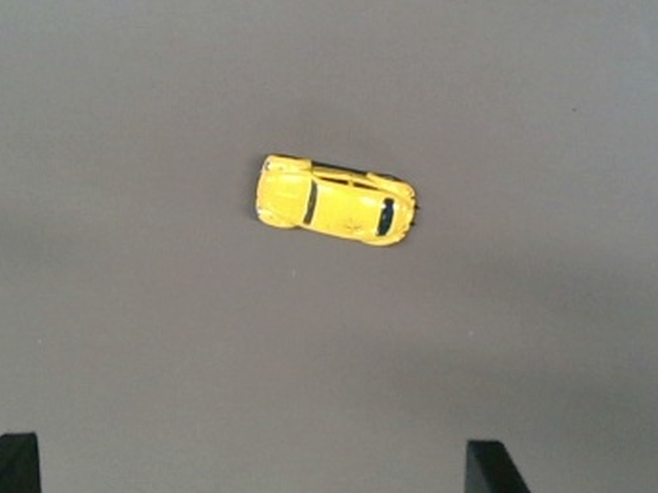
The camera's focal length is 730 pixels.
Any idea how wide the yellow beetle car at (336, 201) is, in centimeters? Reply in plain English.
To fit around the yellow beetle car at (336, 201), the fingers should spread 4.6 centimeters.
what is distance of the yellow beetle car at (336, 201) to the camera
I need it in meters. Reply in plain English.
Seen from the camera, the yellow beetle car at (336, 201) lies at a depth of 0.467 meters.
